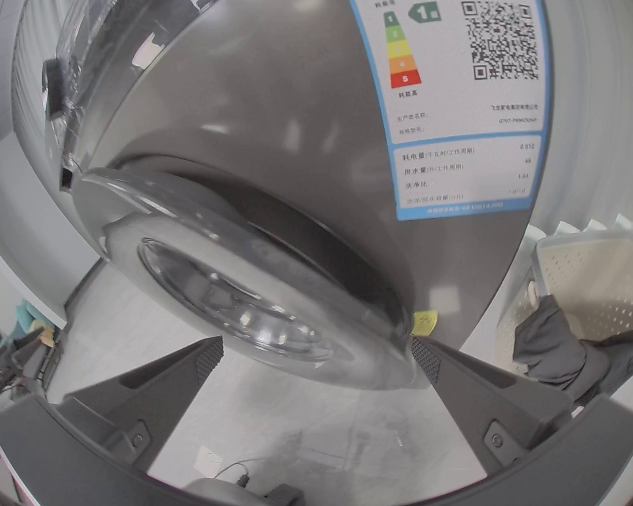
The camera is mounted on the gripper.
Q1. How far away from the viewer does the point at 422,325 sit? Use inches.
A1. 6.7 inches

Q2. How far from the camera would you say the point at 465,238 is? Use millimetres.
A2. 92 millimetres

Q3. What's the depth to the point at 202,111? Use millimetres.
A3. 76 millimetres

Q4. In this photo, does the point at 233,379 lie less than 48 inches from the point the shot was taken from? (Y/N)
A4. Y

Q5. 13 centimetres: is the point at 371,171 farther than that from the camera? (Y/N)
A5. N

